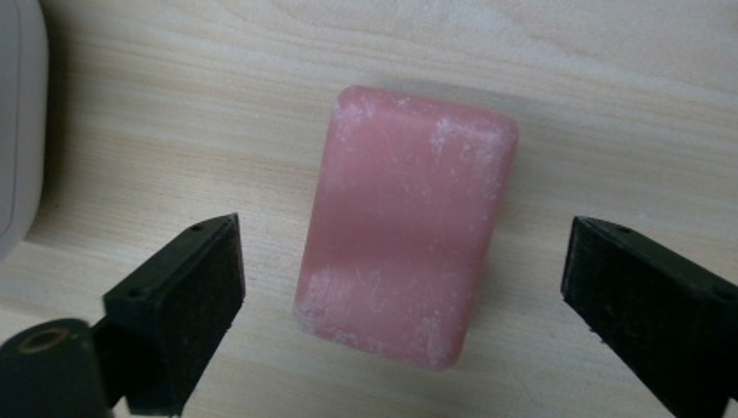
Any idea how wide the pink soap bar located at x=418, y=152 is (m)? Maybe 0.049 metres.
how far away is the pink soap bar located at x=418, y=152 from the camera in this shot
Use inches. I'd say 4.0 inches.
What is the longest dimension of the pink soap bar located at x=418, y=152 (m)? Around 0.074 metres long.
